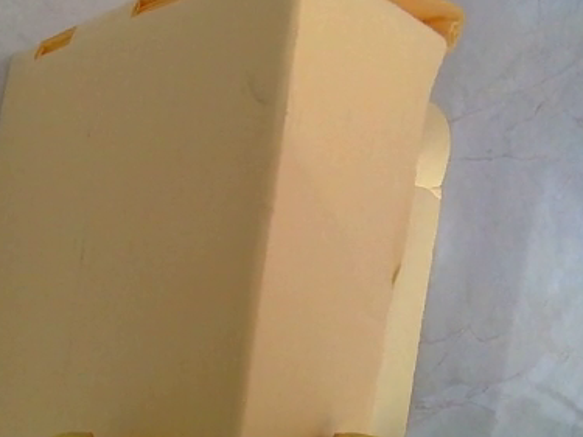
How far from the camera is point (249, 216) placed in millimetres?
77

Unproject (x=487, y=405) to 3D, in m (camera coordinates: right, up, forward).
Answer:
(0.099, -0.096, 0.324)

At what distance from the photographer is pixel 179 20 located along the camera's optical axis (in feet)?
0.303

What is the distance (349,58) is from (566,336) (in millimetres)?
350

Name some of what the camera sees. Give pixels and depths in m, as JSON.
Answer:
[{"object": "paper box", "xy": [184, 268], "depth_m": 0.084}]

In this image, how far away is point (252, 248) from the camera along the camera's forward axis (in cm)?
7.6

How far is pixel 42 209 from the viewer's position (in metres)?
0.118

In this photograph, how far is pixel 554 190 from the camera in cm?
36.1

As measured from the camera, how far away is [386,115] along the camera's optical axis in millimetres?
91

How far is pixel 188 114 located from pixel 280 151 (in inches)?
0.73

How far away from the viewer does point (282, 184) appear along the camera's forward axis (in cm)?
7.8

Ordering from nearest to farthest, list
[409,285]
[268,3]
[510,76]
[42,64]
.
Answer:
[268,3] → [42,64] → [409,285] → [510,76]

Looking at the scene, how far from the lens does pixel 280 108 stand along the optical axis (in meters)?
0.077

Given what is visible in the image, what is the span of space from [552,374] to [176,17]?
349 millimetres

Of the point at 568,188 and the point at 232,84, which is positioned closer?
the point at 232,84

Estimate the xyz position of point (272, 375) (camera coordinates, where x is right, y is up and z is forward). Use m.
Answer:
(-0.003, -0.020, 0.079)

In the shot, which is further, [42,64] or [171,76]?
[42,64]

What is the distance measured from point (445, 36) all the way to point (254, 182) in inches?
1.72
